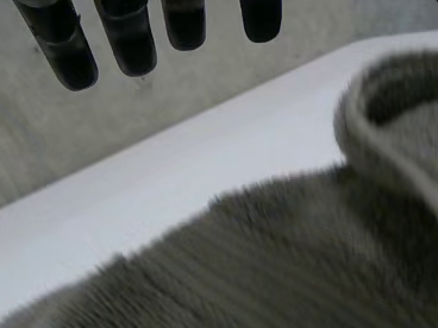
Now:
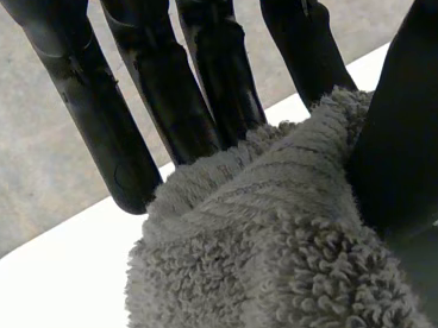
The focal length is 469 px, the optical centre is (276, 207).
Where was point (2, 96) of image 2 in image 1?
out of view
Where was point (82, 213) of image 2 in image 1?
out of view
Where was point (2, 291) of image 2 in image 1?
out of view
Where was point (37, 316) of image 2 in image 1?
out of view
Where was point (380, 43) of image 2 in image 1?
[108, 152]
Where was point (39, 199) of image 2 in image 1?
out of view
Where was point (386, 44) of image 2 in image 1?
[113, 155]
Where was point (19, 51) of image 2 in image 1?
out of view
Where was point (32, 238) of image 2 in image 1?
out of view
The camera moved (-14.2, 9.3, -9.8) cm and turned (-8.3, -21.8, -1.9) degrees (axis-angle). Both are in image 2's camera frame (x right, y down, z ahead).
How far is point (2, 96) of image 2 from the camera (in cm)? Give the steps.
Same point in image 1: out of view, so can't triangulate
Depth ≈ 60.5 cm
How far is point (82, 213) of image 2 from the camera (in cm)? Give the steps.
Same point in image 1: out of view, so can't triangulate
Depth ≈ 67.2 cm
